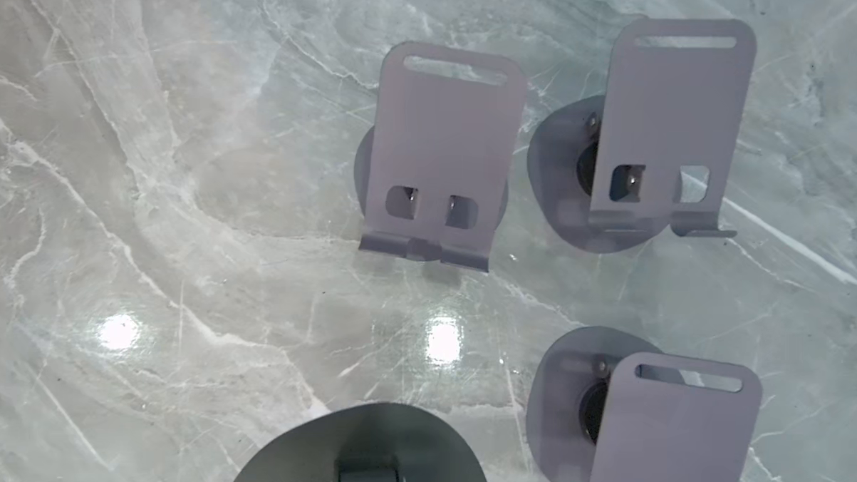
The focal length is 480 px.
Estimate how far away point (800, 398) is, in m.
0.254
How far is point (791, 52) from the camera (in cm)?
28.9
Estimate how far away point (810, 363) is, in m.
0.257
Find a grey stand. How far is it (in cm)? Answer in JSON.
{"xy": [627, 151], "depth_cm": 20.9}
